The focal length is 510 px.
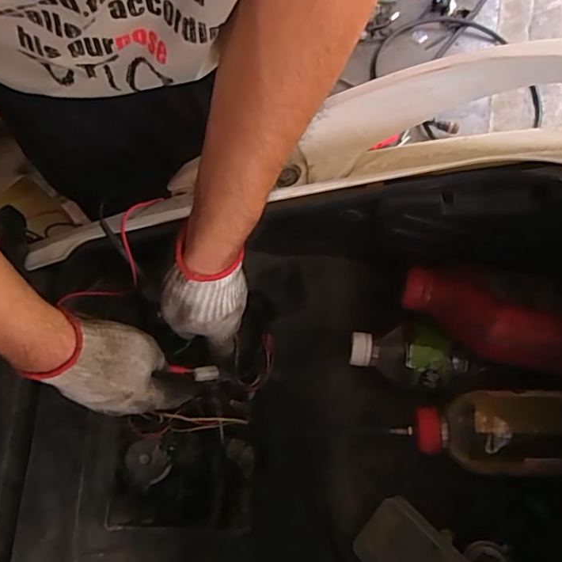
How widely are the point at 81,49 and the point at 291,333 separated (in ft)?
1.096

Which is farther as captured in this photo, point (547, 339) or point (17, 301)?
point (547, 339)

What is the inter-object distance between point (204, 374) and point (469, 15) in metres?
1.598

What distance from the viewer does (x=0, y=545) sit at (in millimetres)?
457

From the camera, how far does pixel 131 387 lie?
0.420 metres

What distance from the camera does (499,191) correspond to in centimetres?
38.4

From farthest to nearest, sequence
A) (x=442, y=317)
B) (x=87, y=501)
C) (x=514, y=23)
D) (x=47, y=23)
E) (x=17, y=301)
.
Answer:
(x=514, y=23) > (x=87, y=501) > (x=442, y=317) > (x=17, y=301) > (x=47, y=23)

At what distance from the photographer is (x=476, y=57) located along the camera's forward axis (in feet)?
1.128

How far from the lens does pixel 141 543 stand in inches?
21.46

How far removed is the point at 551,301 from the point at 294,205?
24.2 centimetres

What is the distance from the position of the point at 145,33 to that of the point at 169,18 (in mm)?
33

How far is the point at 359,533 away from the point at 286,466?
9.2 cm

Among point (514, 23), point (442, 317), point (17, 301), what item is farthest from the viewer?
point (514, 23)

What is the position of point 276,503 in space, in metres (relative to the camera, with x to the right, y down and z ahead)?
(-0.005, 0.226, 0.509)

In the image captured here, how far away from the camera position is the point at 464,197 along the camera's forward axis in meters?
0.399

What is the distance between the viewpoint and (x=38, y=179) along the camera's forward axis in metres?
1.413

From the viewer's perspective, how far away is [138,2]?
12.34 inches

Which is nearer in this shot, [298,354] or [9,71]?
[9,71]

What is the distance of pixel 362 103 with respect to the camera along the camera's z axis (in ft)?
1.301

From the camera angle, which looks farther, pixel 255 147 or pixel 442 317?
pixel 442 317

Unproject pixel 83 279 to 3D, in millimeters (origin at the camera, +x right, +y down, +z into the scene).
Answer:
(-203, 0, 516)

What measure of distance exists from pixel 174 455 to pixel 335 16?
0.550 metres

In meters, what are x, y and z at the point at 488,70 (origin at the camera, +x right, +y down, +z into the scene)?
(0.139, -0.141, 0.344)
